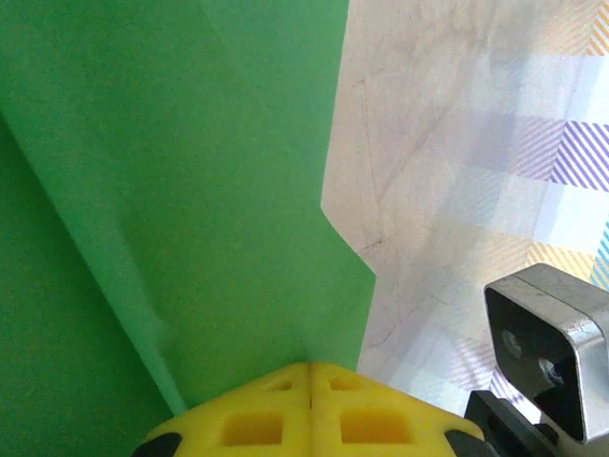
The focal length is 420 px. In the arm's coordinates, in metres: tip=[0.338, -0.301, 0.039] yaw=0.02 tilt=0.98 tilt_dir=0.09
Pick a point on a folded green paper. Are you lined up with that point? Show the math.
Folded green paper: pixel (184, 183)
Going straight down, the gripper lands at: (257, 361)
Error right in the image ≈ -0.014 m
Error up in the image ≈ 0.048 m
Image right, in the arm's axes = (cos(yaw), sin(yaw)) = (cos(0.02), sin(0.02)) = (1.000, 0.020)
Image up, in the arm's axes = (-sin(yaw), cos(yaw)) = (-0.020, 1.000)
Move = error right · image right + error up · image up = -0.014 · (1.000, 0.020) + 0.048 · (-0.020, 1.000) = (-0.015, 0.048) m
New position = tip + move = (0.338, -0.301) + (-0.015, 0.048) = (0.323, -0.253) m
Length of the move = √((-0.015)² + 0.048²) = 0.050 m
Lined up (within 0.02 m)? 0.050 ≥ 0.02, so no
